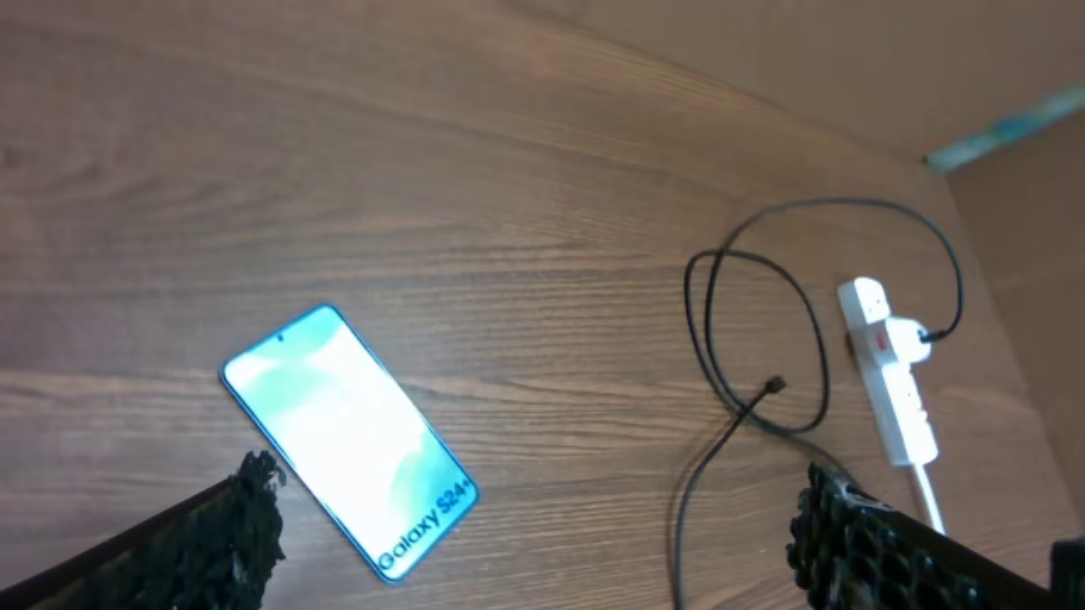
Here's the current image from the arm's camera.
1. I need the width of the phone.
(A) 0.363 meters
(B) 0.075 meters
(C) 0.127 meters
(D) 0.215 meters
B
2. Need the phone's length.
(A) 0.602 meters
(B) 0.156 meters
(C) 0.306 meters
B
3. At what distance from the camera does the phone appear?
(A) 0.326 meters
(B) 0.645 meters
A
